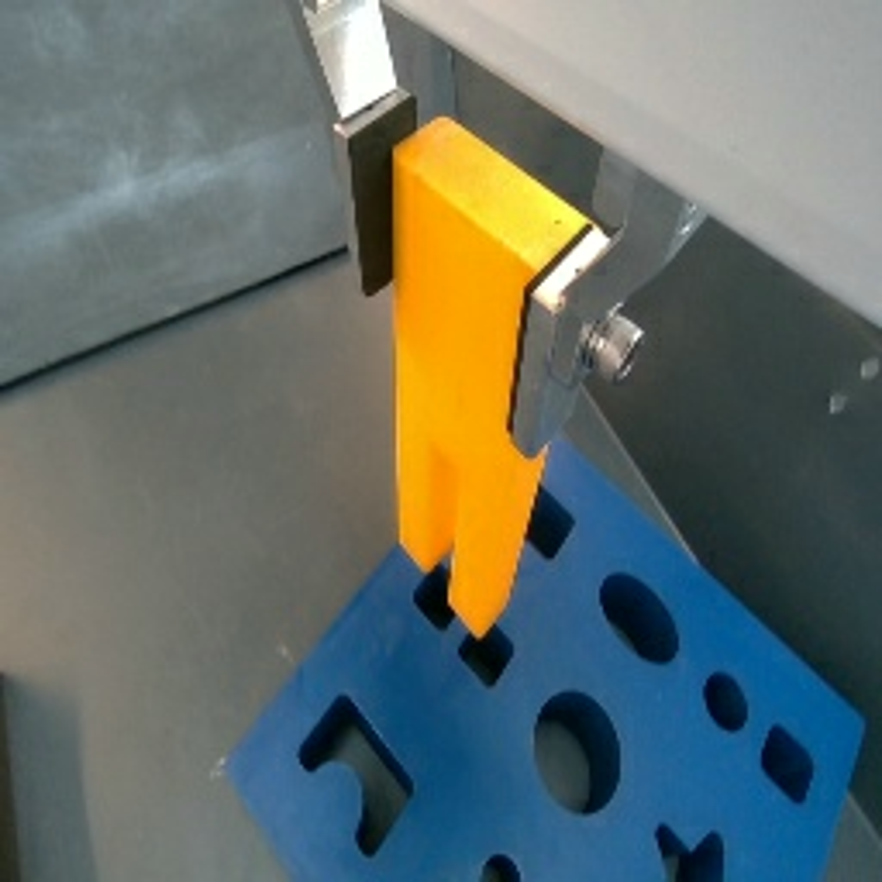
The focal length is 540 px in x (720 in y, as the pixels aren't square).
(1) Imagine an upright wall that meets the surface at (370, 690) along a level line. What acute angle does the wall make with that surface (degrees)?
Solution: 89°
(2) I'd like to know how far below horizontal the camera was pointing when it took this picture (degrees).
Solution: 56°
